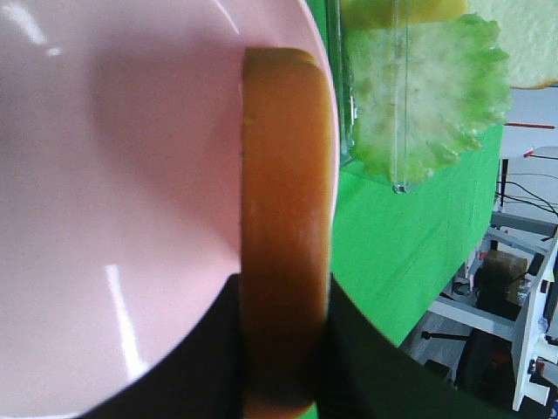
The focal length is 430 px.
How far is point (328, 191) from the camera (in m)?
0.085
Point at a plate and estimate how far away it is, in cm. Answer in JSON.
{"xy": [120, 102], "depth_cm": 15.5}
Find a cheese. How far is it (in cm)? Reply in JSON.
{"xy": [288, 146], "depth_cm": 8.3}
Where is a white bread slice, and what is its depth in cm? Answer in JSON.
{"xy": [527, 22], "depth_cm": 28.2}
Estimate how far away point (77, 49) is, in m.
0.139
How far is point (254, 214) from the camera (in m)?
0.082
